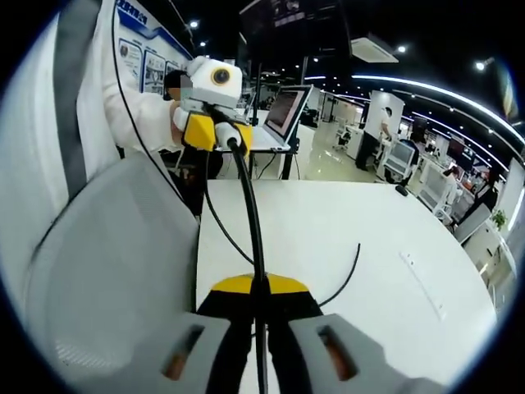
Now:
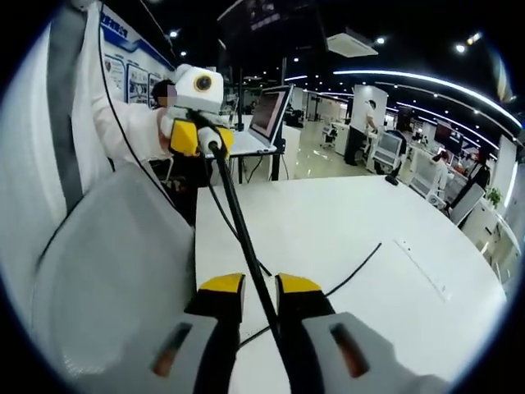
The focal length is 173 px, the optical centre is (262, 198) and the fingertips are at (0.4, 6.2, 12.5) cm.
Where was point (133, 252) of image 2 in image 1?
[135, 242]
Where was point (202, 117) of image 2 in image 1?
[218, 112]
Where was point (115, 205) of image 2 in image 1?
[120, 194]
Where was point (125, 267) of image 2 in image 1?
[126, 257]
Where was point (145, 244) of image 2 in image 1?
[149, 235]
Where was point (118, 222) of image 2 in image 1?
[122, 212]
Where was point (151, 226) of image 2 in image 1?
[155, 217]
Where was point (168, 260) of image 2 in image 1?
[171, 252]
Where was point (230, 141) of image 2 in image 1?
[249, 139]
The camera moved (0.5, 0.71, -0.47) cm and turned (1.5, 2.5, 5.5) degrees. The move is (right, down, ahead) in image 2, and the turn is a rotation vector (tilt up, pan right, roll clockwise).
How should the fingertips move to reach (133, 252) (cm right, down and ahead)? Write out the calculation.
In image 1: (135, 242)
Lens distortion: too large to triangulate
Depth by eye ≈ 21.1 cm
Right of the camera ≈ -20.8 cm
Down from the camera ≈ 8.7 cm
Offset = (right, down, depth) - fingertips = (-20.8, 8.7, 21.1) - (0.4, 6.2, 12.5) = (-21.2, 2.5, 8.6) cm
Would the fingertips close on that exact spot? no
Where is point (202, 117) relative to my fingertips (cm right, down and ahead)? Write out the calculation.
In image 1: (218, 112)
Lens distortion: too large to triangulate
Depth by eye ≈ 18.9 cm
Right of the camera ≈ -7.5 cm
Down from the camera ≈ -10.0 cm
Offset = (right, down, depth) - fingertips = (-7.5, -10.0, 18.9) - (0.4, 6.2, 12.5) = (-7.9, -16.2, 6.4) cm
Would the fingertips close on that exact spot? no
